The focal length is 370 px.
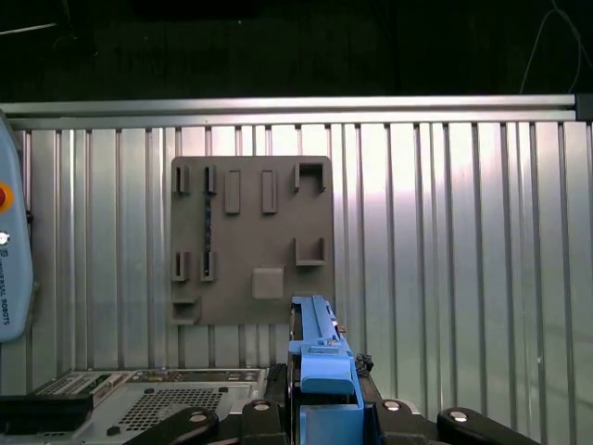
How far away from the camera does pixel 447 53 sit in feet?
4.279

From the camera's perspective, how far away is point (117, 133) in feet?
1.585

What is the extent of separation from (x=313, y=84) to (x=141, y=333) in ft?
3.510

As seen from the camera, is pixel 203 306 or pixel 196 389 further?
pixel 203 306

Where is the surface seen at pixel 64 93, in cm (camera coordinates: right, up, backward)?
(-80.3, 46.8, -126.3)

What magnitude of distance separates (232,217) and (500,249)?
358 millimetres

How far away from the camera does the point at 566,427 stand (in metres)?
0.485

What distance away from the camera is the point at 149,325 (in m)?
0.473

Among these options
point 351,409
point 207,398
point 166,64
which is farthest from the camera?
point 166,64

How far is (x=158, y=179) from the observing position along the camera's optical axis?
48.0cm

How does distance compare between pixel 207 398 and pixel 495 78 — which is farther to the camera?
pixel 495 78

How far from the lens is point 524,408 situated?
48.4cm

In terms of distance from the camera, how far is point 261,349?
18.71 inches

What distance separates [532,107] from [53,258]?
66.8 centimetres

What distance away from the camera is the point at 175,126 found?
48.2 centimetres

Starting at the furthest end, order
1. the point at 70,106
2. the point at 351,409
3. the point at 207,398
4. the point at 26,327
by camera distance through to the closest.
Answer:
the point at 70,106, the point at 26,327, the point at 207,398, the point at 351,409

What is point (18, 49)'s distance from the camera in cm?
125.8

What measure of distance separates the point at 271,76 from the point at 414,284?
40.77 inches

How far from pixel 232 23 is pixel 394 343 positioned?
1.245 m

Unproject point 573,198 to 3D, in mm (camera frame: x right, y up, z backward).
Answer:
(376, 39, -492)

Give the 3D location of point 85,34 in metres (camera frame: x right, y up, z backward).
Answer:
(-0.734, 0.676, -1.272)

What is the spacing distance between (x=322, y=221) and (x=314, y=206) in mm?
22
